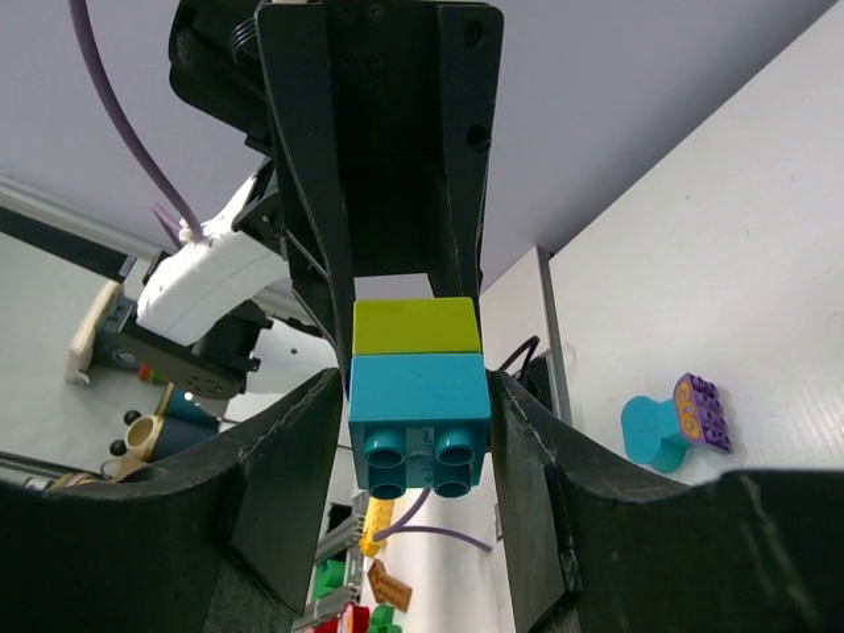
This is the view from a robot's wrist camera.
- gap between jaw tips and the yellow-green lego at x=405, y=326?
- 2.4 cm
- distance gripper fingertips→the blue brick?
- 3.7 cm
